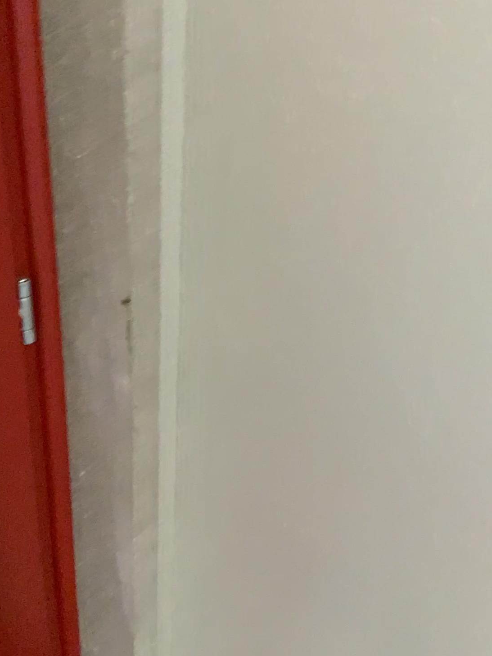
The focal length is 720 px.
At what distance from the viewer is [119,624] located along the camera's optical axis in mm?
1235

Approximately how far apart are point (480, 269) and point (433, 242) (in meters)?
0.06

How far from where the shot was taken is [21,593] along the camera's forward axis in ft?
3.56

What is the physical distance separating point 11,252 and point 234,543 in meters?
0.65

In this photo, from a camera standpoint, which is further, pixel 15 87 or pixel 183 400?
pixel 183 400

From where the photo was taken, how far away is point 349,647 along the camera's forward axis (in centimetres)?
119

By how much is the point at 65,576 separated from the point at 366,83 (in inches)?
35.7

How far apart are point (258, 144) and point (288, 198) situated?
78mm

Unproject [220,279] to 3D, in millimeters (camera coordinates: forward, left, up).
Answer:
(1019, 36, 69)

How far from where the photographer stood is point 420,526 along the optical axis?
1.02 m

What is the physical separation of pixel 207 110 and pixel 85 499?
607 mm

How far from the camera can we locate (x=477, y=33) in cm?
72

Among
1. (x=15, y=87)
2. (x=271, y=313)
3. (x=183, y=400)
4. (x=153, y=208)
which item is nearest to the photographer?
(x=15, y=87)

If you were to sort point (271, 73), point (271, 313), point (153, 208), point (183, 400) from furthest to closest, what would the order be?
1. point (183, 400)
2. point (271, 313)
3. point (153, 208)
4. point (271, 73)

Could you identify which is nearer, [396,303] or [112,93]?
[112,93]

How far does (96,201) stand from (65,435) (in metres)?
0.37

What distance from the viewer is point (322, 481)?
1083 millimetres

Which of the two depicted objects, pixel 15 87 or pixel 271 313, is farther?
pixel 271 313

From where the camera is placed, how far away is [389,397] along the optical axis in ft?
3.13

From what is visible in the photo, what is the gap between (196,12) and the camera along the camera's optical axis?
2.84ft

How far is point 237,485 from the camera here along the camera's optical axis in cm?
118

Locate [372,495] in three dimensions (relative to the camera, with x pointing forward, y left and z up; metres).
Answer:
(1.04, -0.18, -0.24)

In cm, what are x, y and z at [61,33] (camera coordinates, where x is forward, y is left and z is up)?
(77, 20, 32)
